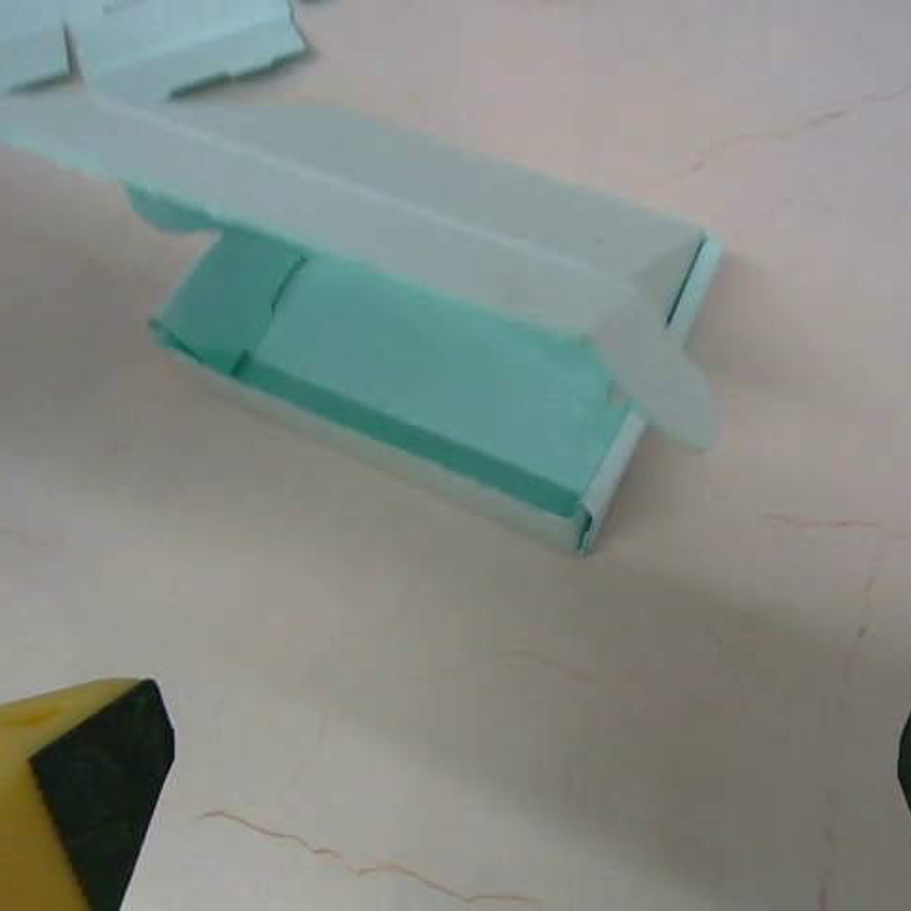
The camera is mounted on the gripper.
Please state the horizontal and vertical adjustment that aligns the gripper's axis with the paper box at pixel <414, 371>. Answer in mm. left 42 mm, down 21 mm
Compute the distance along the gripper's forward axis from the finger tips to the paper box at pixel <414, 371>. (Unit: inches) 7 in
